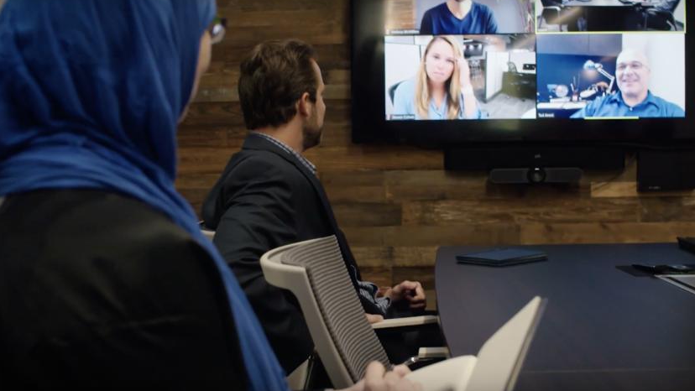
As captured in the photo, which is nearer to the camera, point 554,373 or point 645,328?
point 554,373

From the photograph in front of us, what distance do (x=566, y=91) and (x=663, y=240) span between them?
3.28ft

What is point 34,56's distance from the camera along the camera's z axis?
29.5 inches

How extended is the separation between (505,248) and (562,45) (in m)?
1.69

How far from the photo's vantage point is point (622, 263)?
2.22 meters

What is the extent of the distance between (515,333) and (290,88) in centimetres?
169

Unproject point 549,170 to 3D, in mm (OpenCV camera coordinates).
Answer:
(1094, -134, 3796)

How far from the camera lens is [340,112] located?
3867mm

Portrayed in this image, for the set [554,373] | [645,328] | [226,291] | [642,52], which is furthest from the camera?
[642,52]

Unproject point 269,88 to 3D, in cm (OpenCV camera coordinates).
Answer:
(-26, -35, 231)

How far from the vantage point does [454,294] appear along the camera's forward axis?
1834 mm

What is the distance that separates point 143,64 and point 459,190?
3218mm

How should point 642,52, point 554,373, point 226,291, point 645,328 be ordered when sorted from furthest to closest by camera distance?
point 642,52
point 645,328
point 554,373
point 226,291

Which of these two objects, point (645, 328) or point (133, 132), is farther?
point (645, 328)

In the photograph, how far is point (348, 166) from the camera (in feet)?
12.8

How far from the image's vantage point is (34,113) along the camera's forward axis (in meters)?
0.75

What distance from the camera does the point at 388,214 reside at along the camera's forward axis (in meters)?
3.91

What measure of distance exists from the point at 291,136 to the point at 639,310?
1.24m

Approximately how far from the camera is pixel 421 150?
12.7 ft

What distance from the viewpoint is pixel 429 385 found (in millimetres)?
884

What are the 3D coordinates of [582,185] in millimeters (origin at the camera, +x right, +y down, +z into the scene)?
(1302, -58, 3888)

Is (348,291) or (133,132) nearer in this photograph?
(133,132)

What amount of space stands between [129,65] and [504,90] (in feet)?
10.6
